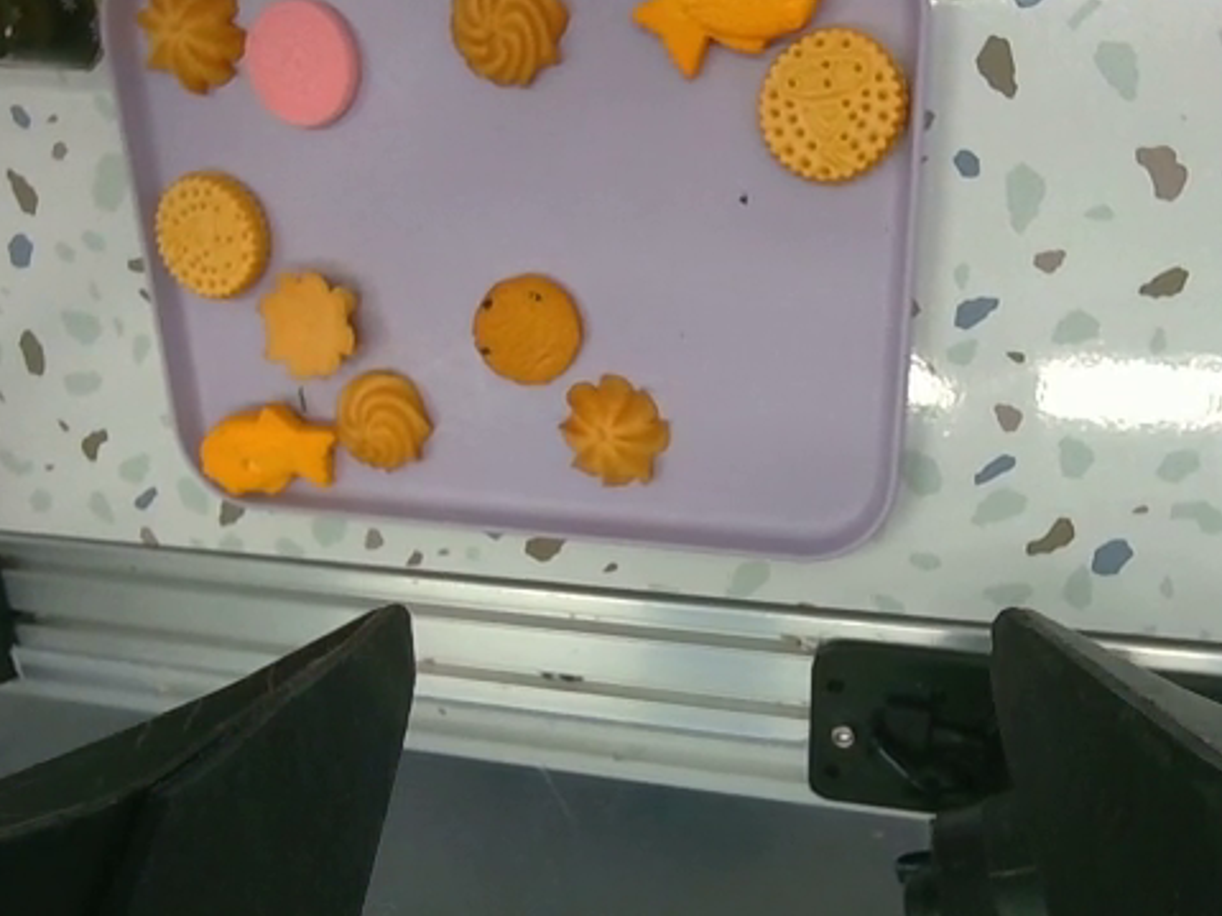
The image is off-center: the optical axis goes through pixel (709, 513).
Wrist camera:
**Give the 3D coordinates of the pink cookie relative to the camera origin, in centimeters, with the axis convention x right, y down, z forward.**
(-15.1, -16.5, 36.6)

